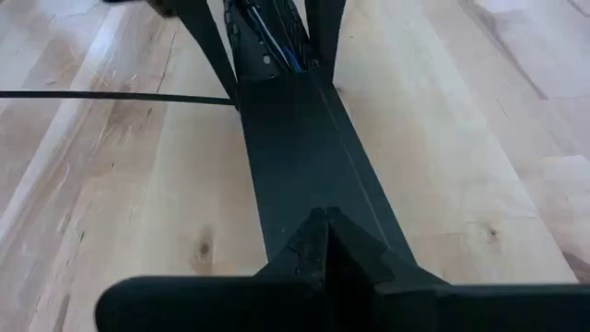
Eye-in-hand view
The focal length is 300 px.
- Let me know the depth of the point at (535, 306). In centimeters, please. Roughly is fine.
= 4
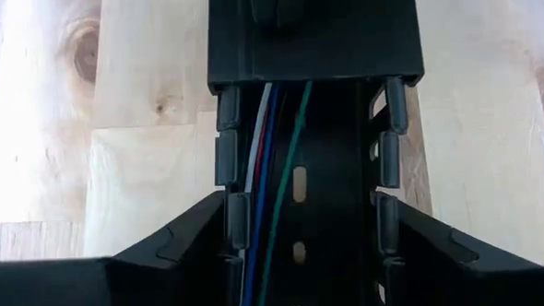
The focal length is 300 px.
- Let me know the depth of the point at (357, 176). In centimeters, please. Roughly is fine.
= 9
